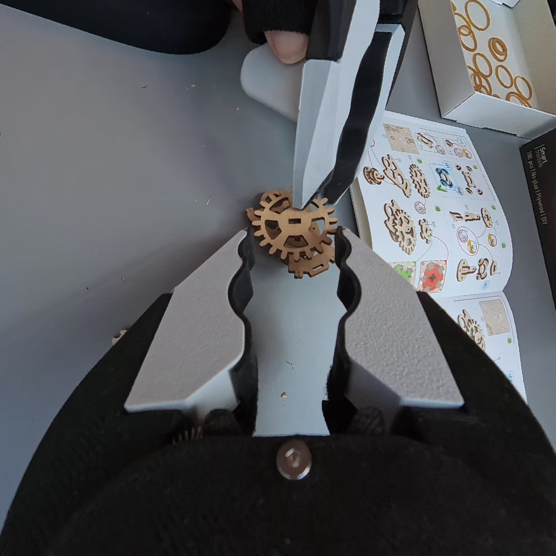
Which sits further from the lens, the spot at (456, 35) or the spot at (482, 375)?
Answer: Comparing the spot at (482, 375) with the spot at (456, 35), the object at greater depth is the spot at (456, 35).
Please give distance of the spot at (473, 295) from the spot at (434, 506).
Answer: The distance of the spot at (473, 295) from the spot at (434, 506) is about 22.3 centimeters.
Now find how far the spot at (295, 334) is from the spot at (456, 35).
Answer: The direct distance between the spot at (456, 35) and the spot at (295, 334) works out to 27.5 centimeters.
Tell me the distance from the camera to the spot at (73, 312).
Answer: The spot at (73, 312) sits 13.9 centimeters from the camera.
Next: the spot at (473, 295) or the spot at (434, 506), which is closer to the camera?
Answer: Looking at the spot at (473, 295) and the spot at (434, 506), the camera sits closer to the spot at (434, 506).
How far does the spot at (192, 27) lie from the point of view of this shot?
Answer: The camera sees the spot at (192, 27) at a depth of 16.1 centimeters.
Please tell me the depth of the spot at (295, 334) as seen from the camera.
Answer: The spot at (295, 334) sits 17.2 centimeters from the camera.
